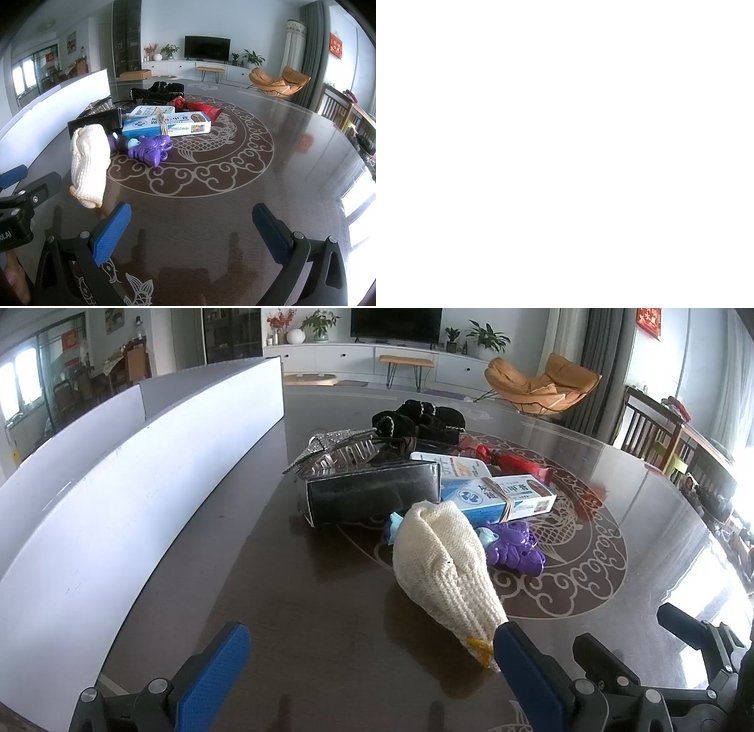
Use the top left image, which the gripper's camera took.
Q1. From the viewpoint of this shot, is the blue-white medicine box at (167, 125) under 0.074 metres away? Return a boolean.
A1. False

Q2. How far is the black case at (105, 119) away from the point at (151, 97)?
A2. ~0.130 metres

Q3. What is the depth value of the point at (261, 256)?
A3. ~0.081 metres

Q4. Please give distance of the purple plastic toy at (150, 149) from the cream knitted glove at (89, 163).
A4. ~0.063 metres

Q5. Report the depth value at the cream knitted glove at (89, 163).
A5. ~0.095 metres

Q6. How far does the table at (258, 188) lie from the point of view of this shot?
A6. ~0.127 metres

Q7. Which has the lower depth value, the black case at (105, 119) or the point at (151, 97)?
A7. The black case at (105, 119)

